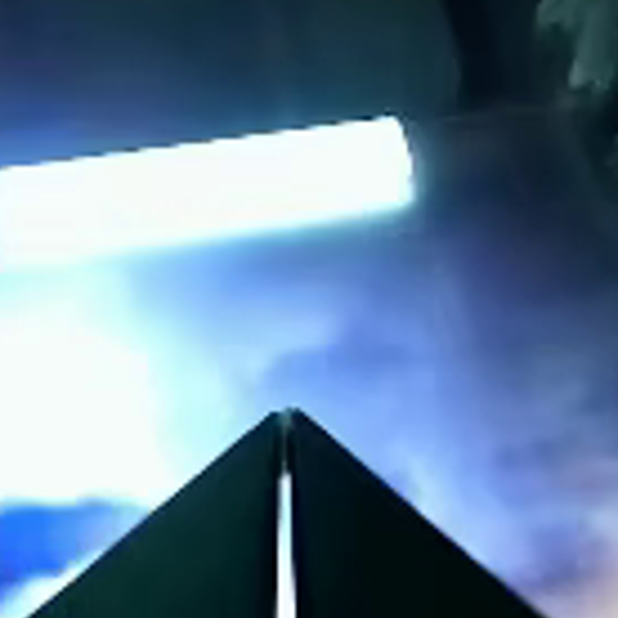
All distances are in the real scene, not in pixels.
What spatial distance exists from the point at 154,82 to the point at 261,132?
6.3 cm

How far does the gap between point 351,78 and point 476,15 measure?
9.4 cm

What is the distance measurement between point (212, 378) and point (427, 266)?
0.136m

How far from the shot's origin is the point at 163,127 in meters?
0.558

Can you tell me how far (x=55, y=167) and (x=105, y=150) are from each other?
28 millimetres

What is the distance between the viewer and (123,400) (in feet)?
1.683

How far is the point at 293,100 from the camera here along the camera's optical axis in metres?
0.585

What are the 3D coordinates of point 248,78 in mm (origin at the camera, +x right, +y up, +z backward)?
(-33, 125, -581)

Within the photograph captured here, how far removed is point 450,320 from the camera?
1.904 feet

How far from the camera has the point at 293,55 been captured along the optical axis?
1.944 feet

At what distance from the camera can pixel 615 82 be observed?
25.70 inches

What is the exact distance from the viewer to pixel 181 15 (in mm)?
579

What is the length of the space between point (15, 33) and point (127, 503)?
0.248m

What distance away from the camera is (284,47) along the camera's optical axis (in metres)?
0.592

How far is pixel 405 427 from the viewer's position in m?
0.554

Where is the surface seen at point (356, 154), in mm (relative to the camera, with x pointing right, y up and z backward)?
(26, 84, -587)

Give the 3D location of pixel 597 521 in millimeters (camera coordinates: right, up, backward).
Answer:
(151, -111, -572)

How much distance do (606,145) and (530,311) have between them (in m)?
0.119
